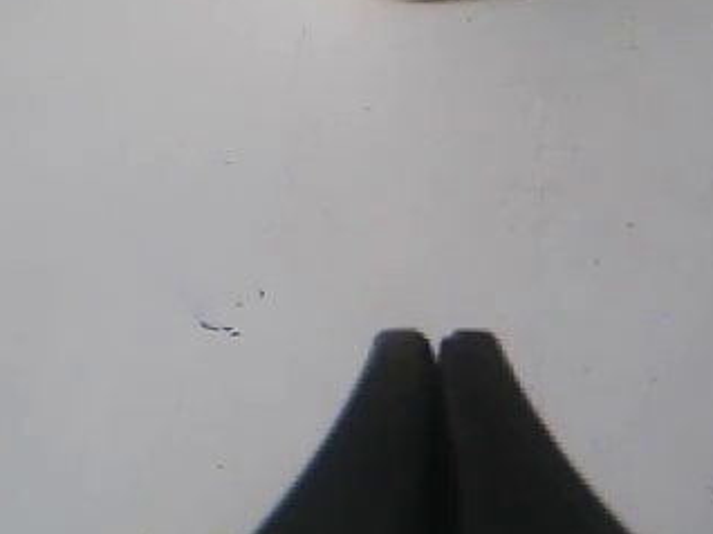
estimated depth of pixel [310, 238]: 35.7 cm
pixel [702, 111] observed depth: 36.1 cm
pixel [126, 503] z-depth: 30.1 cm
